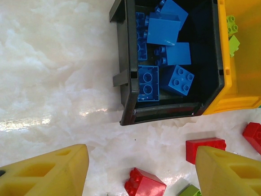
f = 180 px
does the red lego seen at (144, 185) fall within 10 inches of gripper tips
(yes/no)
yes
